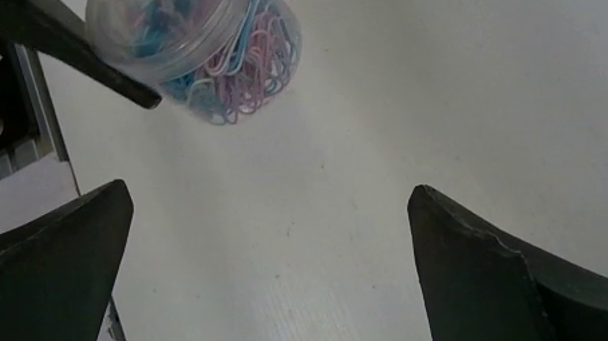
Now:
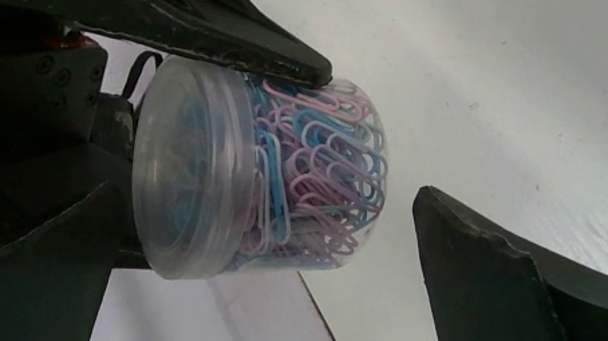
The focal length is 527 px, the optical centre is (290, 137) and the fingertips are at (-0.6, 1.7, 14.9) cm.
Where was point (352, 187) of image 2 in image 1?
[276, 62]
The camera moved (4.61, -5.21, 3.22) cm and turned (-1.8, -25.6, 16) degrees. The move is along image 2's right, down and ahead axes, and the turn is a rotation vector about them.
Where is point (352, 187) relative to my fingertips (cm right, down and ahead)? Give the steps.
Same point in image 1: (276, 62)
Lens distortion: small
With the camera's turn undone = (276, 62) rotated by (1.8, 25.6, -16) degrees = (497, 10)
Parallax in y = 10 - 187 = -177 px
Pixels from centre = 10 - 137 = -127 px
Depth = (focal length * move down - pixels from centre * move ahead) / parallax = (527 * (-5.21) - (-127) * 3.22) / (-177) = (-2745.67 - (-408.94)) / (-177) = -2336.73 / (-177) = 13.2 cm
Right of the camera = (x - centre x) * depth / focal length = (352 - 290) * 13.2 / 527 = 1.6 cm
Down from the camera = (y - centre y) * depth / focal length = (187 - 137) * 13.2 / 527 = 1.3 cm
Offset = (right, down, depth) - fingertips = (1.6, 1.3, 13.2) - (-0.6, 1.7, 14.9) = (2.2, -0.4, -1.7) cm
Would closing now pinch that exact spot? maybe
